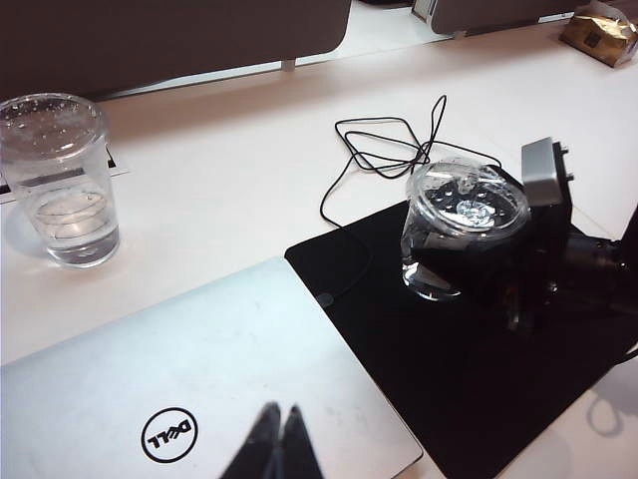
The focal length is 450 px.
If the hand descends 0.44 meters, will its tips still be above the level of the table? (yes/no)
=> no
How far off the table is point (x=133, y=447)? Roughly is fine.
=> approximately 0.02 meters
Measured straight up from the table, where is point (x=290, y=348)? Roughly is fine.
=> approximately 0.02 meters
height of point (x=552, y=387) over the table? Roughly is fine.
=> approximately 0.00 meters
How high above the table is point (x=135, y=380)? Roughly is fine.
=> approximately 0.02 meters
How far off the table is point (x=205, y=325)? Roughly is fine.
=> approximately 0.02 meters
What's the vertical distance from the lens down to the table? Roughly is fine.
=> approximately 0.39 meters
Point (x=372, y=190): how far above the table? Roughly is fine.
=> approximately 0.00 meters
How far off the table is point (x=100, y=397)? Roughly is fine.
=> approximately 0.02 meters
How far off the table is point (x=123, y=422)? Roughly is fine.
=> approximately 0.02 meters
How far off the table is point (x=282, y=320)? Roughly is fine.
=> approximately 0.02 meters
